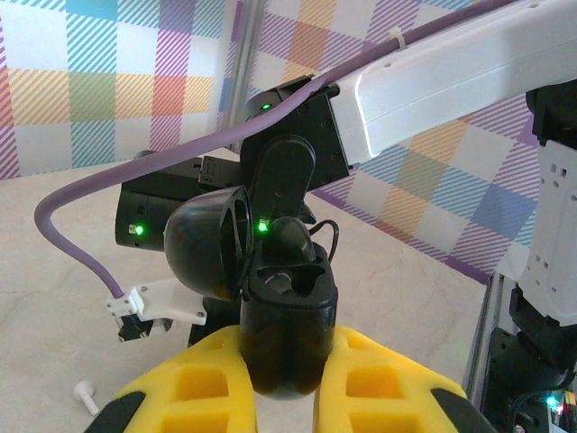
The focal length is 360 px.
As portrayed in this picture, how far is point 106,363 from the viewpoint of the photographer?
1.122 feet

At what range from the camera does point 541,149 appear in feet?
1.005

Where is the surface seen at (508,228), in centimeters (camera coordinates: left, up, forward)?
(-44.8, -2.2, 69.7)

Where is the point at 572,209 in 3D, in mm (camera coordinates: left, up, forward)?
(-244, 7, 296)

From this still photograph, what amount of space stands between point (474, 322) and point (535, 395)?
0.143m

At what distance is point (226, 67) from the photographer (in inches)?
35.31

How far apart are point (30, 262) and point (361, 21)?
739 millimetres

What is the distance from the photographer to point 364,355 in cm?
7.2

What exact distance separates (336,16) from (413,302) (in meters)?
0.617

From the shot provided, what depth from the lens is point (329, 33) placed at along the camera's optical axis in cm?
78.8

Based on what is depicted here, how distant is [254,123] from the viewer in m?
0.183

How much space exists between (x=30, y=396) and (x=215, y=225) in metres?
0.340

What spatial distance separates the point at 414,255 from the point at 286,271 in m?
0.673

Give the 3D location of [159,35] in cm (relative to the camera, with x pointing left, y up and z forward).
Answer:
(24.7, 36.2, 69.8)

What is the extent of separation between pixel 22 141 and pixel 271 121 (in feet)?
1.899

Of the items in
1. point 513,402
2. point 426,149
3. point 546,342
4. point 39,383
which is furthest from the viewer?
point 426,149

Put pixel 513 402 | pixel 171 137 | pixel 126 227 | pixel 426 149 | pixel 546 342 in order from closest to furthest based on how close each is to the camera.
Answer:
pixel 126 227
pixel 546 342
pixel 513 402
pixel 426 149
pixel 171 137

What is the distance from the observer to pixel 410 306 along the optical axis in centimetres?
55.2

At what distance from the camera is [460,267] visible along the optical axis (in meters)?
0.768

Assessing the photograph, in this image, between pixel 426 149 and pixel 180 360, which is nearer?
pixel 180 360

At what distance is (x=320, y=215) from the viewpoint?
746 millimetres

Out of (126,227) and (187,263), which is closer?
(187,263)

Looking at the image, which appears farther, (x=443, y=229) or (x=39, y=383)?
(x=443, y=229)
